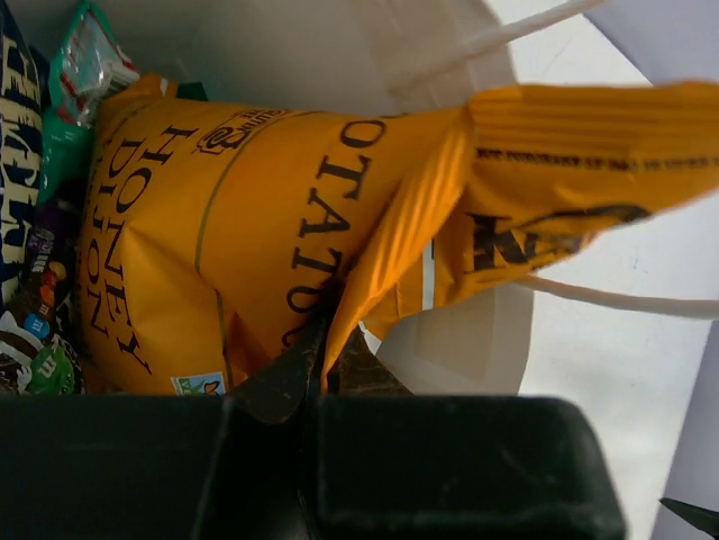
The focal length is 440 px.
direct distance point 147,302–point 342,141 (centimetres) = 9
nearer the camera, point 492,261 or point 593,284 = point 492,261
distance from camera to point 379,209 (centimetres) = 12
